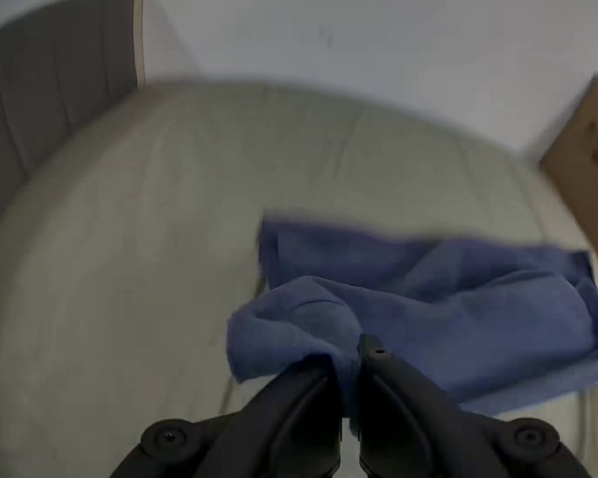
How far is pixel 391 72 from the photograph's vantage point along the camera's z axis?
588 millimetres

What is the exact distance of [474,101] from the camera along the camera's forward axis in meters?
0.583

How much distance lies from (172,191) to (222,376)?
0.730 ft

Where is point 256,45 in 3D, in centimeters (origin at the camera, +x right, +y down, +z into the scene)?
(-14.9, -55.0, 58.2)

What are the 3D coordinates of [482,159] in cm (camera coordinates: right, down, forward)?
(41.5, -18.7, 45.0)

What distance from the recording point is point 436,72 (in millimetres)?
552

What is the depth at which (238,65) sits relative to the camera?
2.052ft

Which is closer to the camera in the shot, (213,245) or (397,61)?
(213,245)

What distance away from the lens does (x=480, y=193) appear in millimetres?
363

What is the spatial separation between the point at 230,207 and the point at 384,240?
0.588ft

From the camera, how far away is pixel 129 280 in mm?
218

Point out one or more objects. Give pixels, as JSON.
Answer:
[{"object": "dark grey padded panel", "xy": [41, 80]}, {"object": "blue short-sleeved shirt", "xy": [429, 309]}]

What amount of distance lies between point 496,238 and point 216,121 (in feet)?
1.645

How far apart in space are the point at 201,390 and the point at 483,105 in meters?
0.960

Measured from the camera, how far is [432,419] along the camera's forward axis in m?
0.048

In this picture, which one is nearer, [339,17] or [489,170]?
[489,170]

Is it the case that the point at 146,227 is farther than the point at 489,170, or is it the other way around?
the point at 489,170

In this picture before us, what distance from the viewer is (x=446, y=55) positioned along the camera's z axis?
1.636ft
